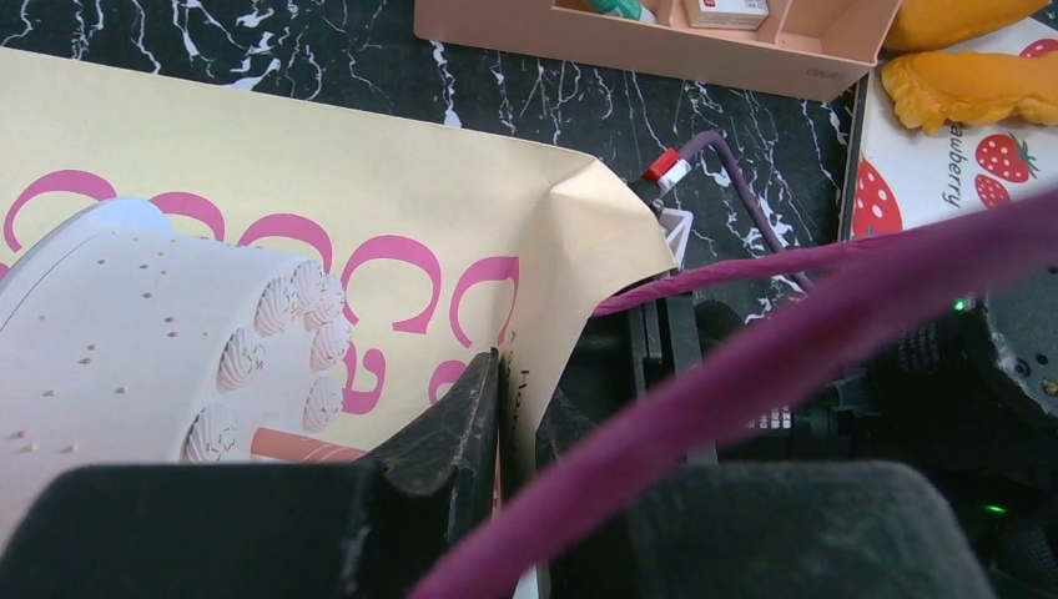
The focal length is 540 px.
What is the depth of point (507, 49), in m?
0.360
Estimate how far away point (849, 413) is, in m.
0.190
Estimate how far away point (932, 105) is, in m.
0.404
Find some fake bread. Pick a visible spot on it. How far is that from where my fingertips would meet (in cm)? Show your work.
Where the fingertips would meet: at (512, 372), depth ≈ 14.9 cm
Fake bread: at (971, 87), depth ≈ 40.7 cm
Forward = object depth - fingertip depth = 40.7 - 14.9 = 25.8 cm
Right of the fingertips ≈ 34.7 cm
Down from the fingertips ≈ -18.4 cm
Straight-line distance = sqrt(forward^2 + right^2 + down^2) = sqrt(25.8^2 + 34.7^2 + (-18.4)^2) = 47.0 cm
